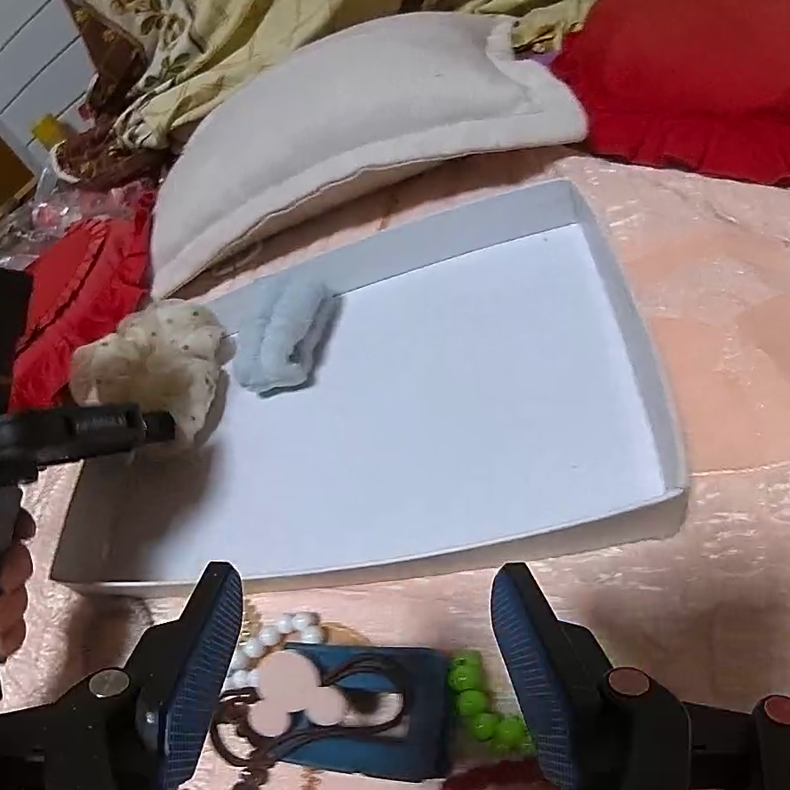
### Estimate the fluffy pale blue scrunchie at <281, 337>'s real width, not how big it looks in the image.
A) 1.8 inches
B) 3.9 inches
A

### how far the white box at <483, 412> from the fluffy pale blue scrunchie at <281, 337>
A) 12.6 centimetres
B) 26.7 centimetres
A

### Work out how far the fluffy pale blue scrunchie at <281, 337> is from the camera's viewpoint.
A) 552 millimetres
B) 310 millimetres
B

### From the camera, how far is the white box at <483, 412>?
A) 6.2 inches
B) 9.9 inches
B

